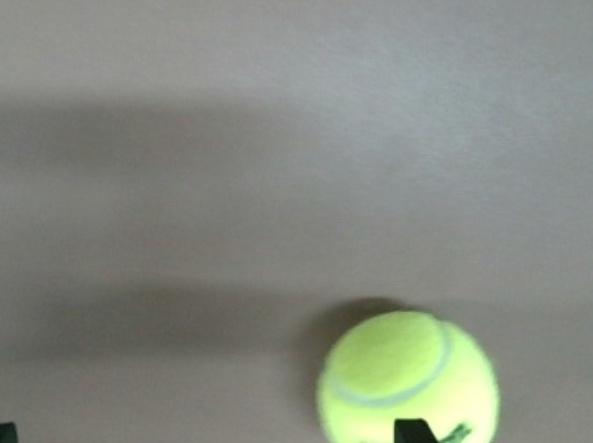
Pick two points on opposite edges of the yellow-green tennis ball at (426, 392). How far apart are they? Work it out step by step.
Actual size ≈ 6.7 cm
Endpoints: (318, 412), (495, 380)
Size in the image = √((495 − 318)² + (412 − 380)²) = 180 px
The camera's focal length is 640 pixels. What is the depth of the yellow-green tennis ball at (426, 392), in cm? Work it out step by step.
Distance from the camera = focal length × actual size / size in the image = 640 × 6.7 / 180 = 23.8 cm
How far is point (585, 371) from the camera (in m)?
0.284
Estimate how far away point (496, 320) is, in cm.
28.1
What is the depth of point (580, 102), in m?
0.268
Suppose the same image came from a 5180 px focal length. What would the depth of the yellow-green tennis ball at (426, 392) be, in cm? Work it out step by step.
Distance from the camera = focal length × actual size / size in the image = 5180 × 6.7 / 180 = 192.8 cm
